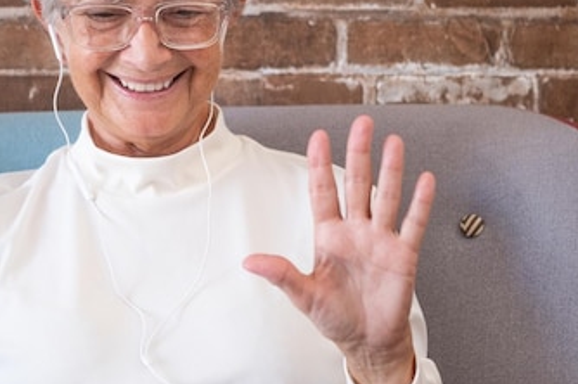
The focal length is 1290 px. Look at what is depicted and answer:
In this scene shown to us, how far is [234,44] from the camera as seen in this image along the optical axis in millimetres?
2017

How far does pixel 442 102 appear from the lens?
6.79 feet

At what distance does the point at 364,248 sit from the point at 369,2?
87cm

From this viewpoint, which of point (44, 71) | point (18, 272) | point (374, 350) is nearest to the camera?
point (374, 350)

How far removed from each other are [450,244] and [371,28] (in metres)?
0.47

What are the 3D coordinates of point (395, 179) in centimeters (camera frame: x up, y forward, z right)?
(1, 120, 10)

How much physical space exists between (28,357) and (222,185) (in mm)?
312

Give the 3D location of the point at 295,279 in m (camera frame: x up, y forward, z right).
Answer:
(-0.08, 1.21, 0.01)

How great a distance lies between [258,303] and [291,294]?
0.26 metres

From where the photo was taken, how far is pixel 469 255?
5.61ft

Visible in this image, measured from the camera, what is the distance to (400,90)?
80.8 inches

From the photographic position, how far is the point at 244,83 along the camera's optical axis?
2.03m

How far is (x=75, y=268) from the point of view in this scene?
4.87ft

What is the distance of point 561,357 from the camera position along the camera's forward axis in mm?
1647

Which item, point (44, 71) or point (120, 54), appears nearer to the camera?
point (120, 54)

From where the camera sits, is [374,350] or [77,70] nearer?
[374,350]

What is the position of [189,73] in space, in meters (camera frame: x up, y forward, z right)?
(0.14, 1.54, -0.12)

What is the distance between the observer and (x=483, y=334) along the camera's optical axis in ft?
5.49

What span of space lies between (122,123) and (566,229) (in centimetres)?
59

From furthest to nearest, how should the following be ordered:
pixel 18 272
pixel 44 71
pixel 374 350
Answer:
1. pixel 44 71
2. pixel 18 272
3. pixel 374 350

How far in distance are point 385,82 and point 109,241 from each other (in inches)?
27.1

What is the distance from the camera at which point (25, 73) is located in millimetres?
1987

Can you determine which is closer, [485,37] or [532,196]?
[532,196]
